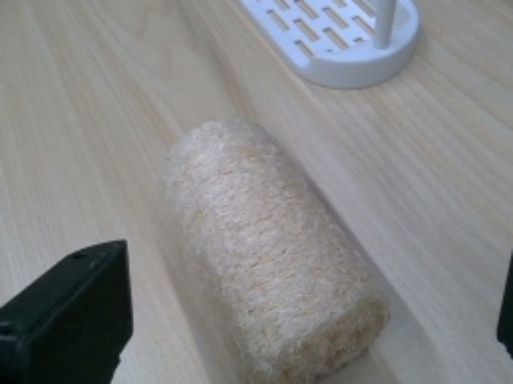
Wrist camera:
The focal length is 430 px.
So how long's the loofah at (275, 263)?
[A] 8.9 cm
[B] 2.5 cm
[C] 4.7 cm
A
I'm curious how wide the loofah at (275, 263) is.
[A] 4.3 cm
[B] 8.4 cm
A
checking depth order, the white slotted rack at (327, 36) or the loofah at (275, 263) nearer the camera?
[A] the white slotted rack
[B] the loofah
B
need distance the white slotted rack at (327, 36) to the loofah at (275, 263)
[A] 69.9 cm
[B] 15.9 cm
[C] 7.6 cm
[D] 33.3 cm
B
